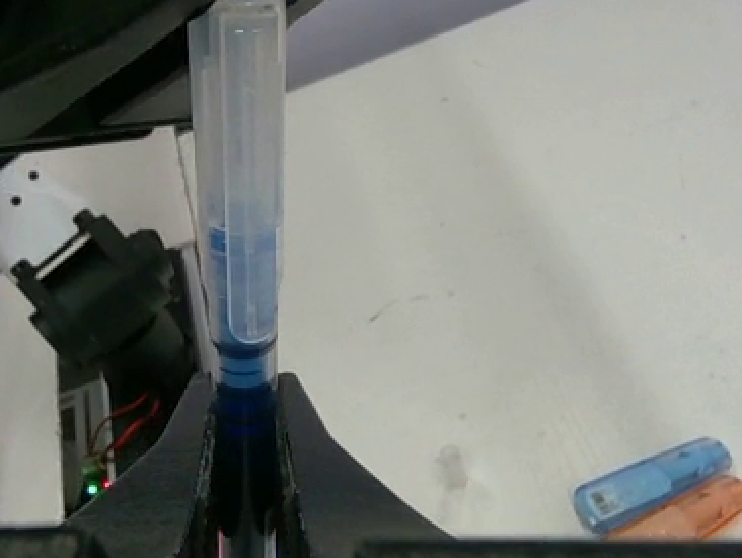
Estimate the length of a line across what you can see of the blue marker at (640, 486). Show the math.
Actual span ≈ 8.7 cm
Edges: (579, 517), (722, 445)
Span in pixels = √((722 − 579)² + (517 − 445)²) = 160 px
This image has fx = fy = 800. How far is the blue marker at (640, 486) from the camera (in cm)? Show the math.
Depth = focal length × actual span / span in pixels = 800 × 8.7 / 160 = 43.5 cm
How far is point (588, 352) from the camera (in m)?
0.495
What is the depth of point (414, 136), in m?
0.648
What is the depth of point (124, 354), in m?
0.527
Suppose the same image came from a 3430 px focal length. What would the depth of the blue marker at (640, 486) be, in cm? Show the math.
Depth = focal length × actual span / span in pixels = 3430 × 8.7 / 160 = 186.5 cm
